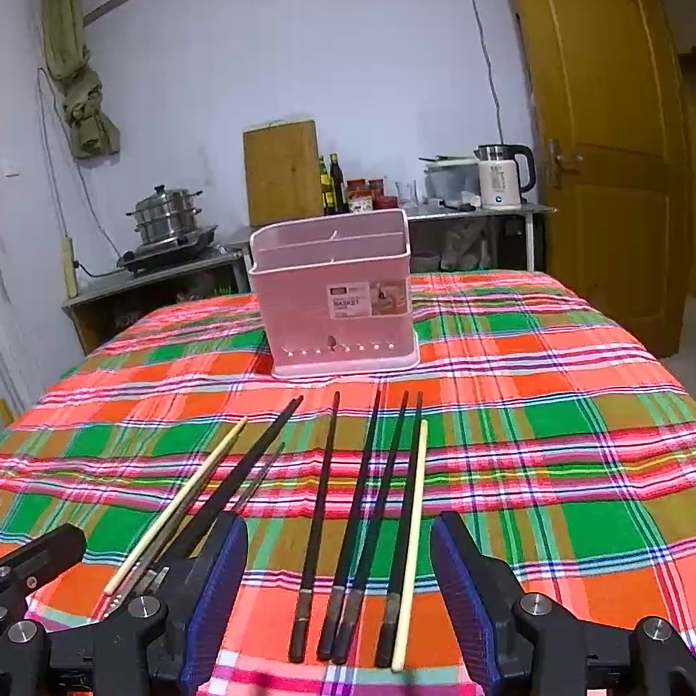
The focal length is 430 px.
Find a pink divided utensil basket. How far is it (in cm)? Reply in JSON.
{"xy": [329, 280], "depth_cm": 36.7}
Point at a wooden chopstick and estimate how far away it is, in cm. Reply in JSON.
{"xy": [352, 612], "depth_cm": 19.3}
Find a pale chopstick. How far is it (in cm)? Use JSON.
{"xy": [422, 453], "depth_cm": 28.4}
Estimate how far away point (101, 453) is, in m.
0.354
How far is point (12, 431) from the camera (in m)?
0.429
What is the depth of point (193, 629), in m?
0.071
